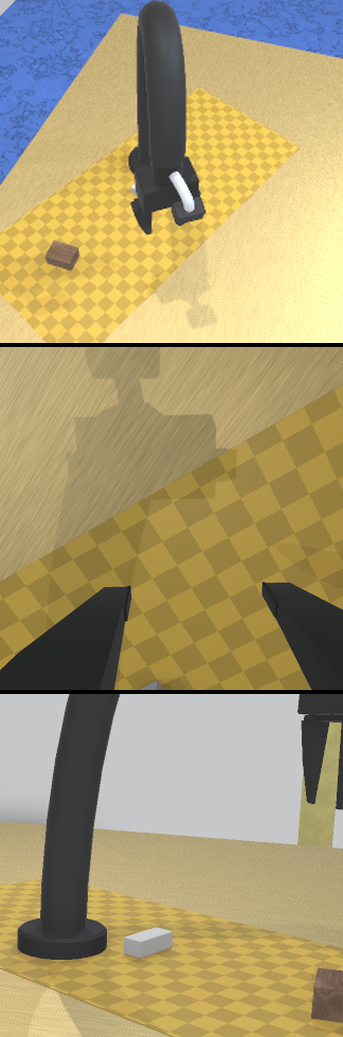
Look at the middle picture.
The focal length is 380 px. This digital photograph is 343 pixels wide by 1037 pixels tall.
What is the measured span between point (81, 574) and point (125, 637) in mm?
64

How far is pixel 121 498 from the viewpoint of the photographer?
0.910 ft

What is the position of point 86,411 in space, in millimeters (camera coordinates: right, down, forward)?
(-58, -73, 260)

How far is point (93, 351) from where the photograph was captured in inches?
9.84

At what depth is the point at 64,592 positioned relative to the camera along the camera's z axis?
0.30m

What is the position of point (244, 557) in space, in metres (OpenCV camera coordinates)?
(0.055, 0.029, 0.290)

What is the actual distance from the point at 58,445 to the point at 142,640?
16.5 centimetres

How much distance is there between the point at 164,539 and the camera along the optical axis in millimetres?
285

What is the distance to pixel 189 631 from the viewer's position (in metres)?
0.31

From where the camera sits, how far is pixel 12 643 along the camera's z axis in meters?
0.31

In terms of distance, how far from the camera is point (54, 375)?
25.4cm

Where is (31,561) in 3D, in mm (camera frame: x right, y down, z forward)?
(-106, 32, 290)

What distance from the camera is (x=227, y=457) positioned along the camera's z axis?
269 millimetres

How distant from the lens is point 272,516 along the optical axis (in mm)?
281

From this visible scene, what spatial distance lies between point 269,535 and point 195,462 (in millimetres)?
77
